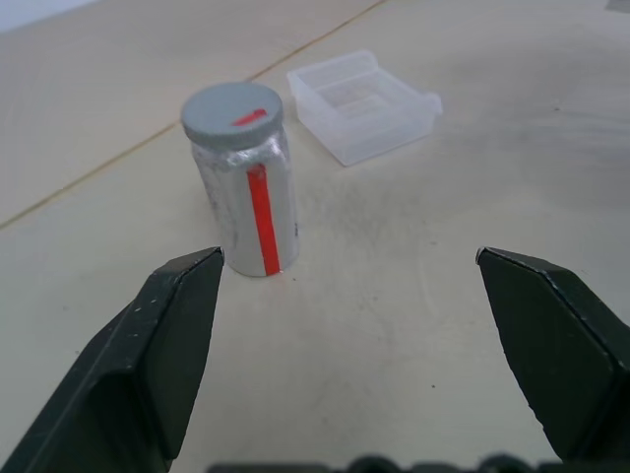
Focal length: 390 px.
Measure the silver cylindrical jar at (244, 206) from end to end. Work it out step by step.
Physical size ~ 11.4 cm
Edge pixels: (228, 84), (254, 275)
Apparent size = sqrt((254 - 228)**2 + (275 - 84)**2) = 193 px
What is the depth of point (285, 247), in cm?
24.3
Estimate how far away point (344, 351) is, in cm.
21.5
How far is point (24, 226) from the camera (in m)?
0.292
